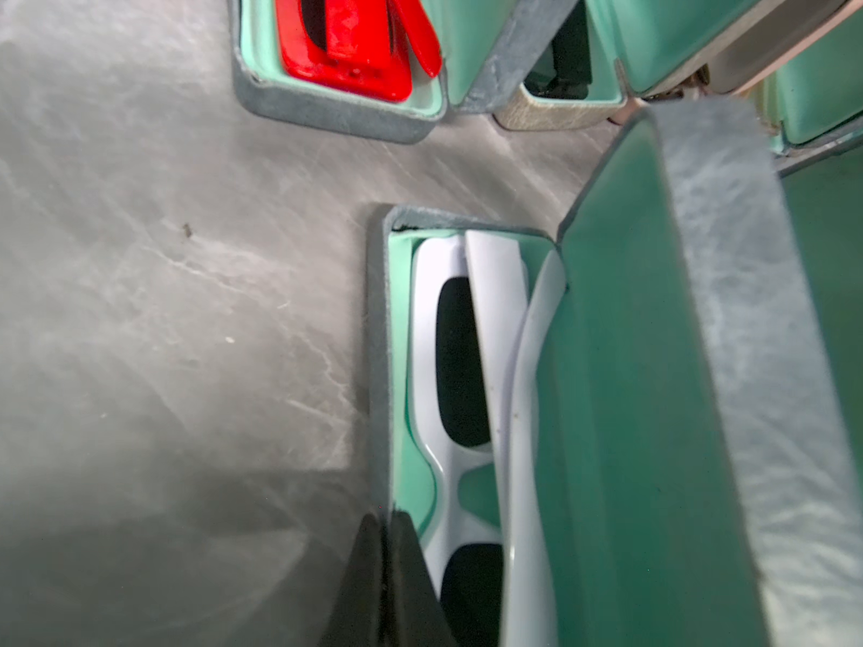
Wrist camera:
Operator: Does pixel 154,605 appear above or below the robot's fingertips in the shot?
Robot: Pixel 154,605 appears below the robot's fingertips in the shot.
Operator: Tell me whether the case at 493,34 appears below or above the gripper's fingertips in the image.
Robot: The case at 493,34 appears above the gripper's fingertips in the image.
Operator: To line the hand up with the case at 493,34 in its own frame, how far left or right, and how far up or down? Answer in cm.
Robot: The gripper should go 2.4 centimetres right and 10.8 centimetres up.
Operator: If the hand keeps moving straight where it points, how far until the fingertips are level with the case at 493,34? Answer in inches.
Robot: Estimated 2.0 inches.
